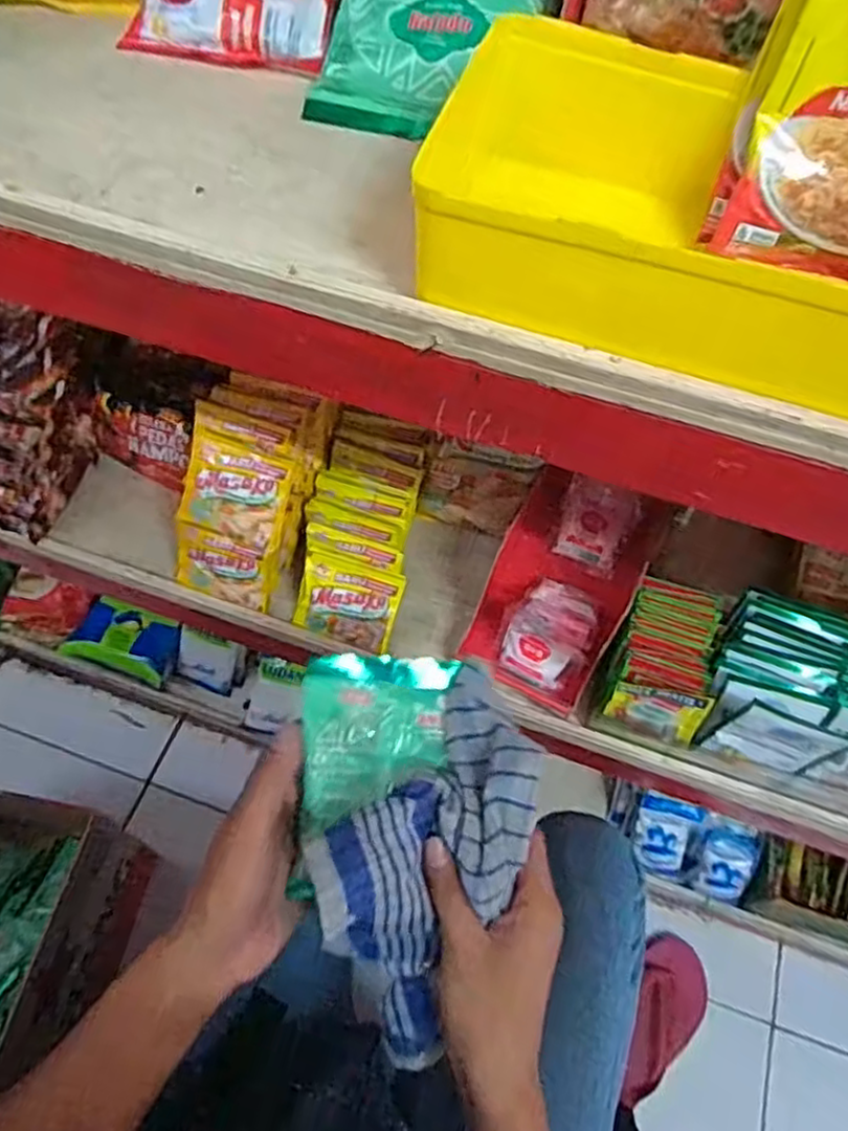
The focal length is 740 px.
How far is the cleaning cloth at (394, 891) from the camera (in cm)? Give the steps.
Opposite edges: (468, 663), (404, 1070)
True span ≈ 25.2 cm
Span in the image = √((468 − 404)² + (1070 − 663)²) = 412 px
Distance from the camera = focal length × true span ÷ span in the image = 740 × 25.2 ÷ 412 = 45.3 cm
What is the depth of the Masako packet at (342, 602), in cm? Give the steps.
Opposite edges: (298, 588), (397, 616)
True span ≈ 8.9 cm
Span in the image = √((397 − 298)² + (616 − 588)²) = 103 px
Distance from the camera = focal length × true span ÷ span in the image = 740 × 8.9 ÷ 103 = 63.9 cm
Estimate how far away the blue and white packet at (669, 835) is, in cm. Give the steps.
Opposite edges: (676, 798), (649, 874)
True span ≈ 10.3 cm
Span in the image = √((676 − 649)² + (874 − 798)²) = 81 px
Distance from the camera = focal length × true span ÷ span in the image = 740 × 10.3 ÷ 81 = 94.1 cm
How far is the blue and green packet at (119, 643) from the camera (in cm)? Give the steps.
Opposite edges: (72, 633), (173, 670)
True span ≈ 15.0 cm
Span in the image = √((173 − 72)² + (670 − 633)²) = 108 px
Distance from the camera = focal length × true span ÷ span in the image = 740 × 15.0 ÷ 108 = 102.8 cm
